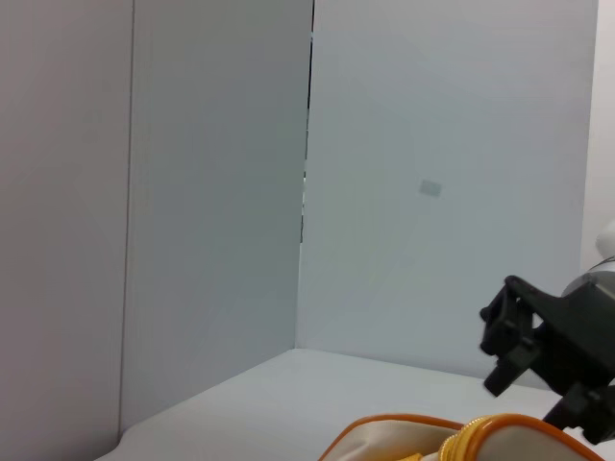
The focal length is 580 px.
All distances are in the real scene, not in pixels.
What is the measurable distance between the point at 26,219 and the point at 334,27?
60.6 cm

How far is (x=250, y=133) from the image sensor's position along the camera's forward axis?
774mm

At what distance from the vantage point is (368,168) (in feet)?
2.935

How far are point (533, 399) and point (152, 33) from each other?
62.8 centimetres

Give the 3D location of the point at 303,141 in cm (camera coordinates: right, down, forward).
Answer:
(0.3, -14.4, 92.0)

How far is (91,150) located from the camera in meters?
0.522

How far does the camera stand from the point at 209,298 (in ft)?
2.327

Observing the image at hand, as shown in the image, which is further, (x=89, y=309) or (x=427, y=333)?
(x=427, y=333)

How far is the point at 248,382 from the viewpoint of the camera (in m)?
0.762

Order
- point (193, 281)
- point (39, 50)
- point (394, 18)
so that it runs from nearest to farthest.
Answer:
point (39, 50), point (193, 281), point (394, 18)

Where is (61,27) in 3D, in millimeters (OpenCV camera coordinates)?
(-196, -168, 483)

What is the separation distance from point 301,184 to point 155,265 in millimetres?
367

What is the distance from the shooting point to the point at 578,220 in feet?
2.573

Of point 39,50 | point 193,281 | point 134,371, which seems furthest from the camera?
point 193,281

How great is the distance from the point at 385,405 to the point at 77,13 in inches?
20.77

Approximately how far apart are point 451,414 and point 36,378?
450 mm

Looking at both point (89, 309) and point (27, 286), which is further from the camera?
point (89, 309)

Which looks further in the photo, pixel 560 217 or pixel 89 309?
pixel 560 217

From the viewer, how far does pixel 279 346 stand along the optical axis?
0.898 m

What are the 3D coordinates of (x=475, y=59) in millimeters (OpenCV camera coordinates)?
(244, -245, 829)

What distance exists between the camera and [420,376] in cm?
82.2

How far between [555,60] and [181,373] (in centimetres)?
62.7

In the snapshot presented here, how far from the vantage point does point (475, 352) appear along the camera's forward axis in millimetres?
838
